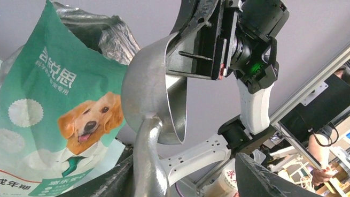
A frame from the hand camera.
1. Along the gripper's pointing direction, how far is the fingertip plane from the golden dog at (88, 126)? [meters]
0.155
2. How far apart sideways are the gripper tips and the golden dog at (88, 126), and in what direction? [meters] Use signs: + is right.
-0.160
